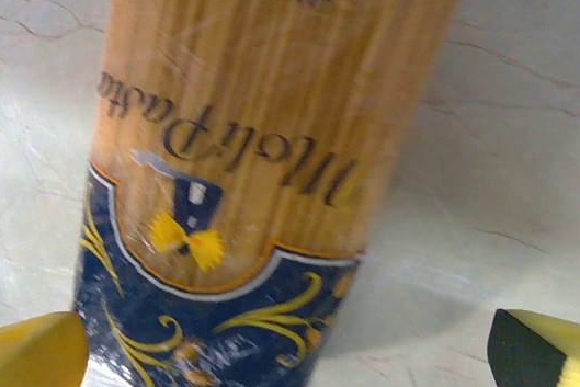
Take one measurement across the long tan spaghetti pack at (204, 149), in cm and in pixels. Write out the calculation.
True size ~ 7.1 cm
Endpoints: (95, 135), (388, 175)
Size in the image = sqrt((388 - 95)**2 + (175 - 135)**2) = 296 px
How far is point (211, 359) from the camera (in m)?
0.110
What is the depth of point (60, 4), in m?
0.125
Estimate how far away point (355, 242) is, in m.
0.103
